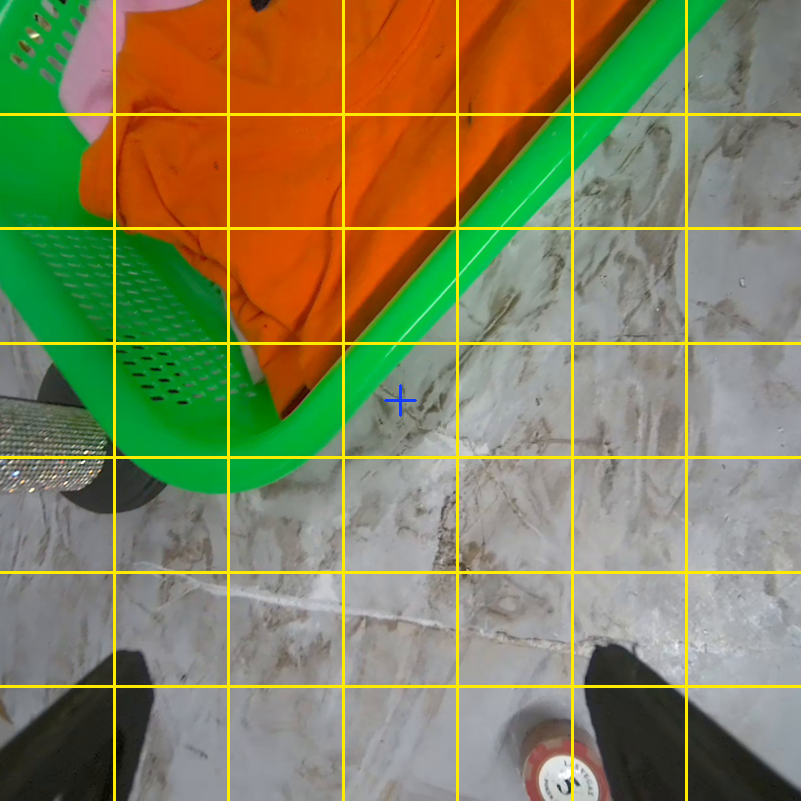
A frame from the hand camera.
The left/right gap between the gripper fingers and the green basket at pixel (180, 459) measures 7.5 centimeters left.
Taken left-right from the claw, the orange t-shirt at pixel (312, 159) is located 2.9 centimeters left.
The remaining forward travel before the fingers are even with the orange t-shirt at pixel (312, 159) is 19.0 centimeters.
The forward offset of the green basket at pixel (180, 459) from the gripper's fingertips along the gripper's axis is 8.8 centimeters.
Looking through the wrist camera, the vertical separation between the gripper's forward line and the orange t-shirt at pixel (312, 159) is 9.2 centimeters up.
